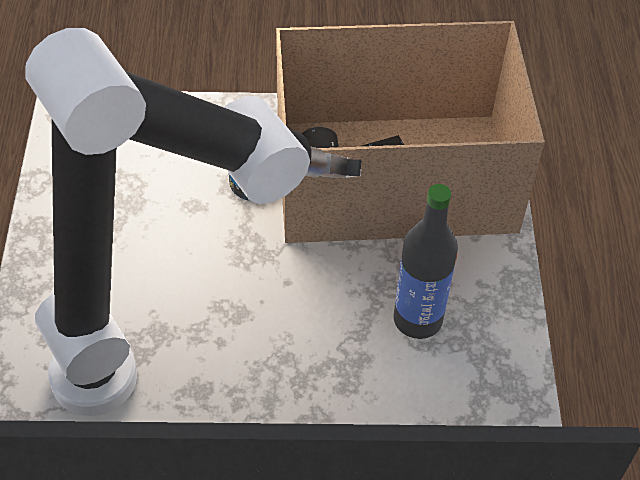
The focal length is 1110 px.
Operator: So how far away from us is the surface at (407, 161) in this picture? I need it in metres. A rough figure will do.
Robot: 1.6 m
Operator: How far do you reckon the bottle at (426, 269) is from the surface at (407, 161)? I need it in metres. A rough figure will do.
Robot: 0.2 m
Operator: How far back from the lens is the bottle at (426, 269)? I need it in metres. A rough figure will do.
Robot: 1.5 m
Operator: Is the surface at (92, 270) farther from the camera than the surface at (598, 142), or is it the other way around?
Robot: the surface at (598, 142)
